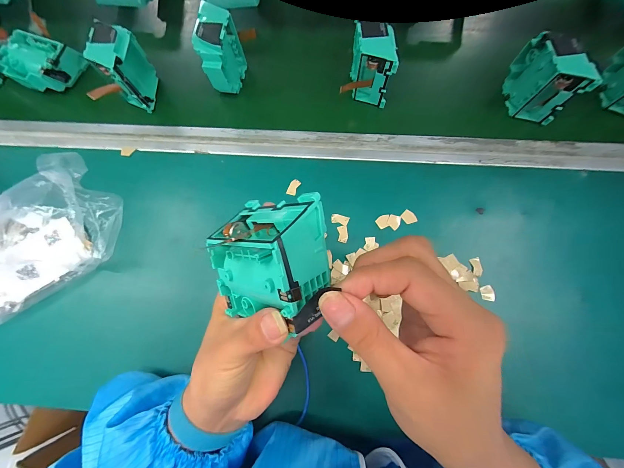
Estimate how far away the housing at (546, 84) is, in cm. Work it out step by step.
Edges: (508, 112), (586, 53)
True span ≈ 11.5 cm
Span in the image = √((586 − 508)² + (112 − 53)²) = 98 px
Focal length ≈ 270 px
Distance from the camera = focal length × true span / span in the image = 270 × 11.5 / 98 = 31.7 cm
